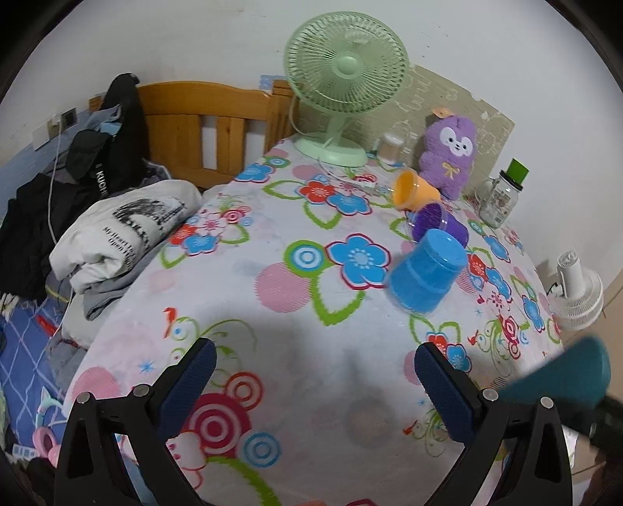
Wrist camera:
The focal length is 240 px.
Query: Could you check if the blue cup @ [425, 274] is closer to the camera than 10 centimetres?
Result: no
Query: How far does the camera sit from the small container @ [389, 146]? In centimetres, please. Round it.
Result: approx. 51 centimetres
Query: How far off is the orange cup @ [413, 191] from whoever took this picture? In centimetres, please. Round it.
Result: approx. 35 centimetres
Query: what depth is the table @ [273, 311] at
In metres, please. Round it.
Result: approx. 0.22 metres
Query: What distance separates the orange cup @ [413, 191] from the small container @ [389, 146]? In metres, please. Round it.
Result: approx. 0.24 metres
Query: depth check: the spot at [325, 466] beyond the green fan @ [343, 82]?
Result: no
